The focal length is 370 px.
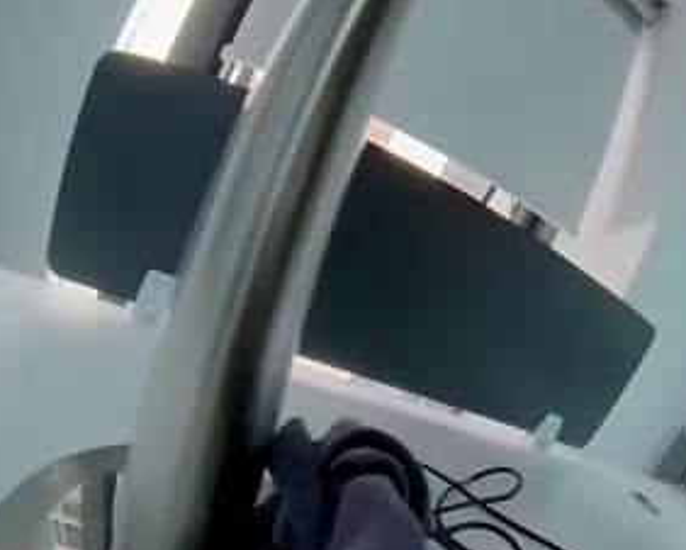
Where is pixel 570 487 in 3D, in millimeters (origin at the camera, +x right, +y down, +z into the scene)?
(313, 273, 385)

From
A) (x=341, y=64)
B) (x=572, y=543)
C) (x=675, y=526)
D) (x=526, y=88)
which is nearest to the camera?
(x=341, y=64)

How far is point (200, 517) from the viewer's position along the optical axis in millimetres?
89

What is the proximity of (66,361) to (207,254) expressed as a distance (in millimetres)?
257

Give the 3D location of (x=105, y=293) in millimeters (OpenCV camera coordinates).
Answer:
(-252, 8, 363)

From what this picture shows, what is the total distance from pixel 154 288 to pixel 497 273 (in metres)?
0.38

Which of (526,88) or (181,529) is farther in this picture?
(526,88)

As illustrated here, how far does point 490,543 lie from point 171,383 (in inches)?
10.67

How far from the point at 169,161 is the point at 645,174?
0.76 metres

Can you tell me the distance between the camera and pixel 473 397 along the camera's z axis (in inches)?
17.36

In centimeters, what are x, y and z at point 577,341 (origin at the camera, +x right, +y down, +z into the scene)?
(32.7, 7.8, 45.1)

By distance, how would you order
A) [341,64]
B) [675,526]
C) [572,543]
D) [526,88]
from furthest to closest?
[526,88] → [675,526] → [572,543] → [341,64]

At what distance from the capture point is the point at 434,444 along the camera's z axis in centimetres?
36.3

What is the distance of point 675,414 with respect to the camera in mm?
649

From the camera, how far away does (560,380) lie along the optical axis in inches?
18.02

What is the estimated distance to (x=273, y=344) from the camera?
0.09 m

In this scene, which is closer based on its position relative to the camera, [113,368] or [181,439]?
[181,439]

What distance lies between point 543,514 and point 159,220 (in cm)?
50.4

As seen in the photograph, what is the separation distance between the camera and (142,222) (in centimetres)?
35.8

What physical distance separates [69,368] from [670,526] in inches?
32.75

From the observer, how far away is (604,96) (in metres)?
0.66

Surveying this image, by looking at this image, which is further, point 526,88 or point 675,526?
point 526,88

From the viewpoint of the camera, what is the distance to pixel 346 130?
82mm
